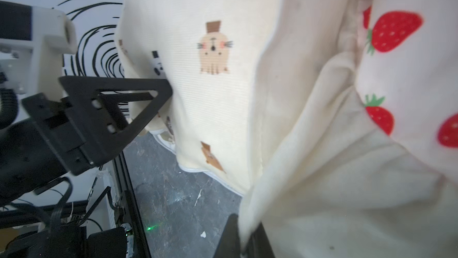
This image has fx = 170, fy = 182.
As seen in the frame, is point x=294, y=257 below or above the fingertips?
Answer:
below
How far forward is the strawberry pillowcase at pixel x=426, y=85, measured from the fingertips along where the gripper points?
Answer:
0.4 in
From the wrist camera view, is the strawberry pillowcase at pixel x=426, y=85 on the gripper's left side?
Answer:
nope
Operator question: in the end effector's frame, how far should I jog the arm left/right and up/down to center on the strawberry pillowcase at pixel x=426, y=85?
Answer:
right 3.0 in; up 2.7 in
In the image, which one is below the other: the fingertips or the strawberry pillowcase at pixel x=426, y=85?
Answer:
the fingertips
